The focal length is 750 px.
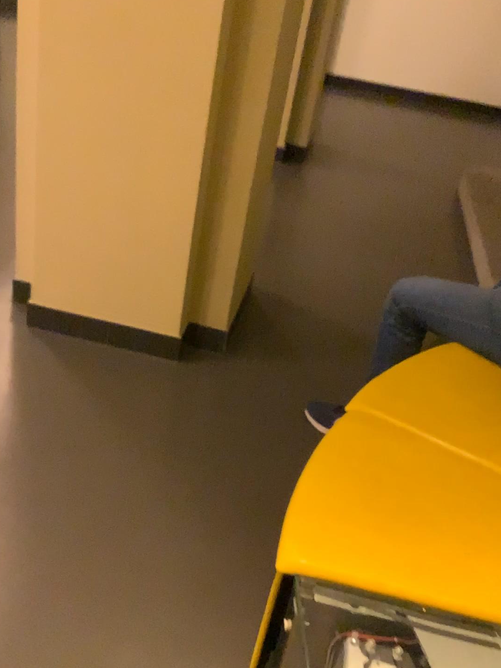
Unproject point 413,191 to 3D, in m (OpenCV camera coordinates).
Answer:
(0.99, -0.87, 4.63)

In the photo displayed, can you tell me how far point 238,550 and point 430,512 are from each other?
67cm

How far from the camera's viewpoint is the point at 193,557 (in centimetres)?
182

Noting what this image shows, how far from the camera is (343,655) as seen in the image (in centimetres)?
119

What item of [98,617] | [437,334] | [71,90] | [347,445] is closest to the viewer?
[347,445]

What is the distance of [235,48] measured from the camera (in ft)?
7.12

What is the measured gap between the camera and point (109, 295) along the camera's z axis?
2.51m

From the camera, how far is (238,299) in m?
2.70

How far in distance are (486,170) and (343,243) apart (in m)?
1.72

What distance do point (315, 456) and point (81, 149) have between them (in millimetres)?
1308

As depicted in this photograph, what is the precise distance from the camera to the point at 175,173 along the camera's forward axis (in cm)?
226

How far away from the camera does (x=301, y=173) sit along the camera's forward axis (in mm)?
4628

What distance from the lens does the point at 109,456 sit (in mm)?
2083

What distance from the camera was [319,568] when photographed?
1188 mm

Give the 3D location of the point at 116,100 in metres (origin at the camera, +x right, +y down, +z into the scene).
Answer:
(-0.39, -0.68, 2.18)

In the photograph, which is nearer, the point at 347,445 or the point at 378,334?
the point at 347,445

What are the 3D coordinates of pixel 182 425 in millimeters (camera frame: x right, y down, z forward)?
(-206, 277, 2265)

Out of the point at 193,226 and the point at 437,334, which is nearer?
the point at 437,334

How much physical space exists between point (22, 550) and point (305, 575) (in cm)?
83

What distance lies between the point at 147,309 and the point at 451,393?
3.77 feet

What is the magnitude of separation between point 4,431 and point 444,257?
7.99 ft

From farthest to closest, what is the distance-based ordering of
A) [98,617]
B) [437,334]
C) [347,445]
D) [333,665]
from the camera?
[437,334], [98,617], [347,445], [333,665]

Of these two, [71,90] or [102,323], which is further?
[102,323]
